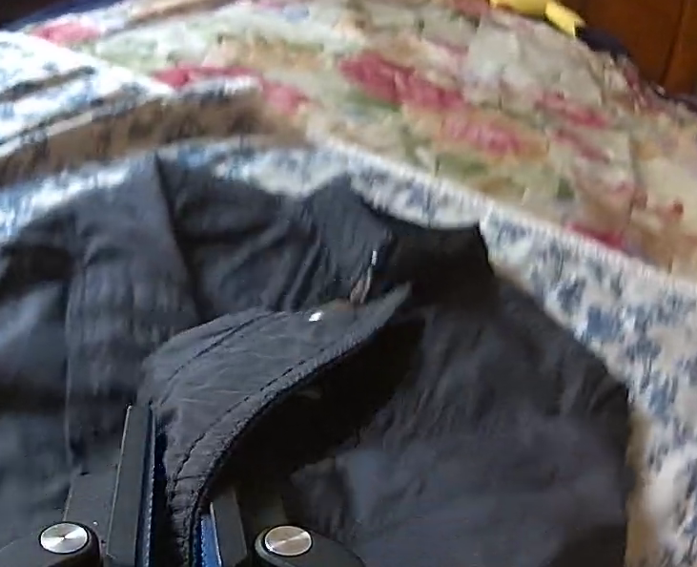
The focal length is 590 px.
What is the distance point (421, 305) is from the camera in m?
0.462

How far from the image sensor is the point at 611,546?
293 mm

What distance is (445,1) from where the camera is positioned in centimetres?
135.2

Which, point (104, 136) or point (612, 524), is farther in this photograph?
point (104, 136)

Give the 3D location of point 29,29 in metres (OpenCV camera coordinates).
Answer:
(-0.511, -0.437, 0.813)

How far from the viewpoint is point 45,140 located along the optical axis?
1.652ft

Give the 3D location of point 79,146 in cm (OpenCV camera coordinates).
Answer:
(-26.5, -14.0, 53.4)

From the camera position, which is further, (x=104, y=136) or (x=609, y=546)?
(x=104, y=136)

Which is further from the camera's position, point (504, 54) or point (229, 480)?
point (504, 54)

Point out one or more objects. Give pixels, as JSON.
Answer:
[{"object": "sleeve cuff", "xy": [260, 366]}]

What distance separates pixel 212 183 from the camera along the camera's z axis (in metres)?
0.504

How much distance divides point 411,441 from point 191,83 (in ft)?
1.892

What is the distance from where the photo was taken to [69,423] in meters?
0.291

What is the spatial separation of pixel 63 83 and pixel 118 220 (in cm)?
36.4

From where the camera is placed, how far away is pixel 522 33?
1.316 m

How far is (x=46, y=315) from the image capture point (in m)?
0.343

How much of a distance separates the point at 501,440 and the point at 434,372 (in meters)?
0.073

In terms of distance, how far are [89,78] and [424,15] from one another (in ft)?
2.973
